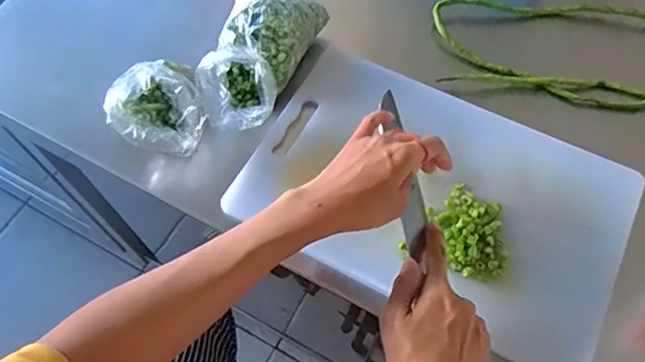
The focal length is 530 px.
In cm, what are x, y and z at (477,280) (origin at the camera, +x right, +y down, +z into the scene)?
(13.6, 8.8, 46.2)

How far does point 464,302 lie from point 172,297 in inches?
8.19

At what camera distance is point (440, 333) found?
0.370 m

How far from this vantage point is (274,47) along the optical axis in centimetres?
53.9

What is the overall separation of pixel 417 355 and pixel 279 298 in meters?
0.944

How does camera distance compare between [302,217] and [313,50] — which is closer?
[302,217]

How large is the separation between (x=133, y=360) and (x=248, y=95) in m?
0.301

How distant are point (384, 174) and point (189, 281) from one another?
159mm

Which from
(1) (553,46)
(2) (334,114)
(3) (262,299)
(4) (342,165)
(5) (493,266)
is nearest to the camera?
(4) (342,165)

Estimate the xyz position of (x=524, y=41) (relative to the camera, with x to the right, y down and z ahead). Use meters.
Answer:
(0.253, -0.175, 0.666)

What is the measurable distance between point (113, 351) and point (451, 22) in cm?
50.9

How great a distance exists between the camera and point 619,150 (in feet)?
2.554

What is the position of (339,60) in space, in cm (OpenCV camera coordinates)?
(1.9, -13.5, 59.3)

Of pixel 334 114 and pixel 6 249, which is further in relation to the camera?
pixel 6 249

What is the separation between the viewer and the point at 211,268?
0.361 meters

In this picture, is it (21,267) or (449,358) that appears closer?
(449,358)

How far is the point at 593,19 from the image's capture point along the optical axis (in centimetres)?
64.3

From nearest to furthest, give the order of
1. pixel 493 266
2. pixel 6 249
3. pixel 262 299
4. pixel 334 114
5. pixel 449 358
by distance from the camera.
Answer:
pixel 449 358, pixel 493 266, pixel 334 114, pixel 262 299, pixel 6 249

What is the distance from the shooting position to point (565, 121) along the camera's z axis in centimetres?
80.8

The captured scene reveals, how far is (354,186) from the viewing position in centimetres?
38.9

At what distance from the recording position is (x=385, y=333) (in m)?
0.383

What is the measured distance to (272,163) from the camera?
1.762ft

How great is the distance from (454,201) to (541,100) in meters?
0.397
